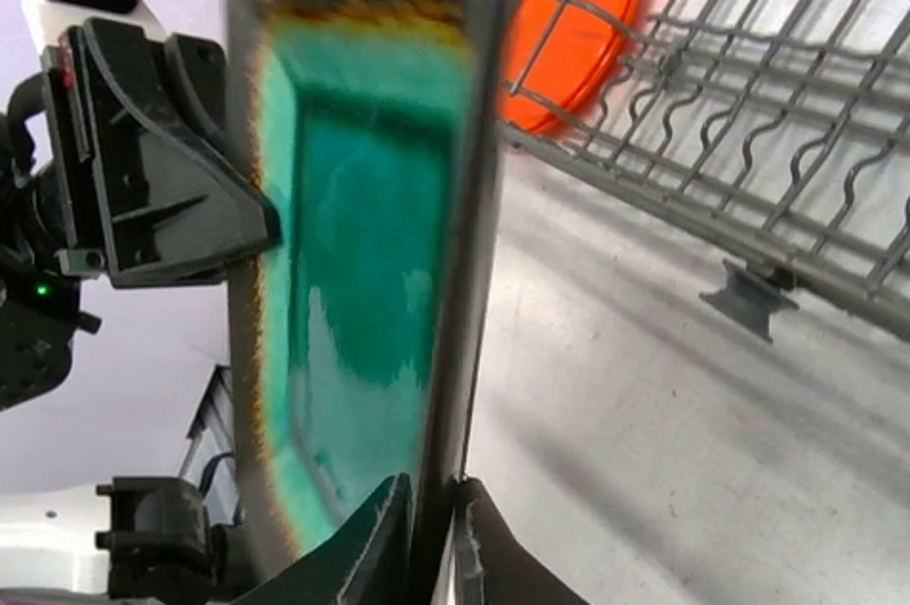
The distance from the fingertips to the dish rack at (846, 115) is 0.279 m.
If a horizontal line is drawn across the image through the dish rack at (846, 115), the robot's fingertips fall below it.
